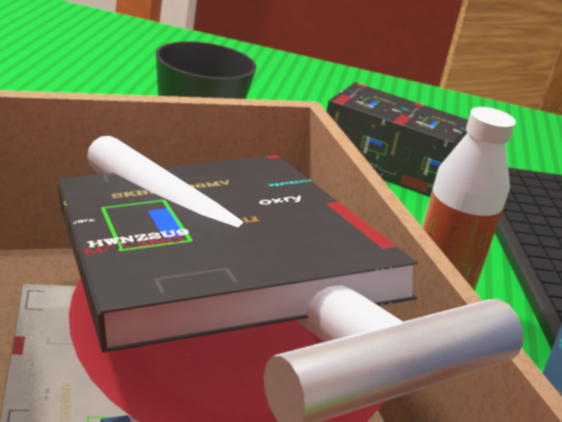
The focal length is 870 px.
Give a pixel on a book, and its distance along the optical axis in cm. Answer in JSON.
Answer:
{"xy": [216, 264], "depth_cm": 38.4}

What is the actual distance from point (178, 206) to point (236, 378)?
0.10 m

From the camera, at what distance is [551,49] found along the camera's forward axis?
184.8 centimetres

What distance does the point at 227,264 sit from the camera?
0.38m

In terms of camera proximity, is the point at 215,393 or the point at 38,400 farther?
the point at 38,400

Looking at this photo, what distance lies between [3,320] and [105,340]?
226 millimetres

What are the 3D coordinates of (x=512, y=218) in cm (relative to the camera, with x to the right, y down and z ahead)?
(20.3, 0.6, 76.7)

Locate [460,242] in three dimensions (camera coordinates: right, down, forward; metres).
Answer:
(0.124, 0.022, 0.604)

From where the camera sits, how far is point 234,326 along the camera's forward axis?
1.191 ft

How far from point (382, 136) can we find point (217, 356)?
41.9 centimetres

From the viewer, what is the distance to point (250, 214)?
44.8 centimetres

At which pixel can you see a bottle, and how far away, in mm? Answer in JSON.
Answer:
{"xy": [471, 193], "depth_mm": 586}

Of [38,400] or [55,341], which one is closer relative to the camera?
[38,400]

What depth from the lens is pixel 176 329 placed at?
1.166ft

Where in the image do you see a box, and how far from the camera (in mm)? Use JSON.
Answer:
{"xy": [397, 135], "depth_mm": 803}

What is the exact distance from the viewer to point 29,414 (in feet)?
1.53

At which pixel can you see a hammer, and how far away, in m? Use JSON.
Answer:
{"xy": [343, 311], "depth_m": 0.356}

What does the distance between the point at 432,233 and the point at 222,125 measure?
0.547 ft

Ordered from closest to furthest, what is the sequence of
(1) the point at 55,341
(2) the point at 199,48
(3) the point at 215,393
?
1. (3) the point at 215,393
2. (1) the point at 55,341
3. (2) the point at 199,48

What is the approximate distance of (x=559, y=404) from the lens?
1.256 ft

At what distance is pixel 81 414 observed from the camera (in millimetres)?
474
